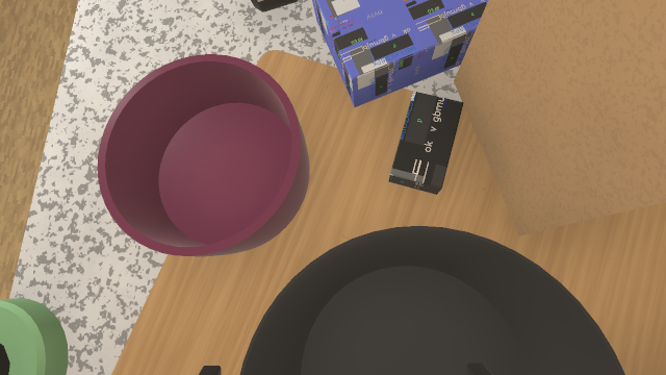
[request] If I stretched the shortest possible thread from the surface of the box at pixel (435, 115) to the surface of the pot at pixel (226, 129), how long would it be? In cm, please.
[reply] 5.3 centimeters
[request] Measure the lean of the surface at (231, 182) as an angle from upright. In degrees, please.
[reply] 90 degrees
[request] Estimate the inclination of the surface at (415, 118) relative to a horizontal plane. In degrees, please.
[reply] 0 degrees
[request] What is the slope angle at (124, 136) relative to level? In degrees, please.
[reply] 88 degrees
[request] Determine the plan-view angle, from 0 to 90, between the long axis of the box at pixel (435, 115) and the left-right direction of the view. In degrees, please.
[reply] 73 degrees
